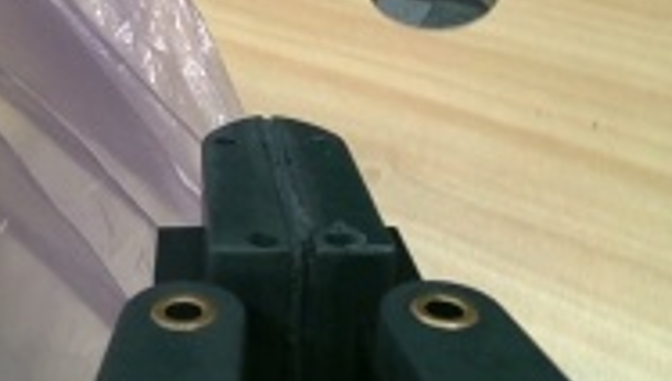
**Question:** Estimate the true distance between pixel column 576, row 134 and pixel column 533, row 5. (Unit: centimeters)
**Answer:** Approximately 6.5 centimeters

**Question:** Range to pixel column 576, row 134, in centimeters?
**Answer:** Approximately 27.1 centimeters

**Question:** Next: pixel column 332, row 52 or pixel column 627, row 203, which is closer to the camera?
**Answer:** Pixel column 627, row 203

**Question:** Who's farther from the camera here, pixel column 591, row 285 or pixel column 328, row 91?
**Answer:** Pixel column 328, row 91

